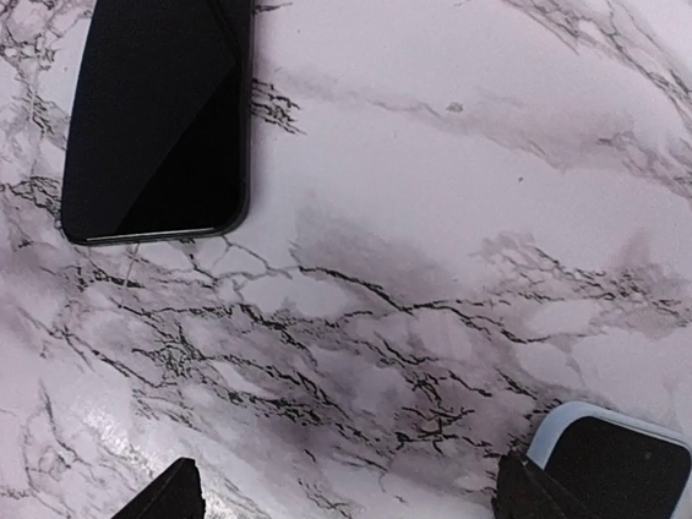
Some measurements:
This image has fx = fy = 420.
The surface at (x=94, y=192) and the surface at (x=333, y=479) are 12.5 centimetres apart.
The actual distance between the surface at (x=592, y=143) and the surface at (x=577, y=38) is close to 5.1 centimetres.
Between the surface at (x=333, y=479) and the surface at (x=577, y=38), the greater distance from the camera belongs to the surface at (x=577, y=38).
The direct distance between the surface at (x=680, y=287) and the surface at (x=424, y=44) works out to 13.8 centimetres.
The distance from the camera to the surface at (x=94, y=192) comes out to 12.7 centimetres.
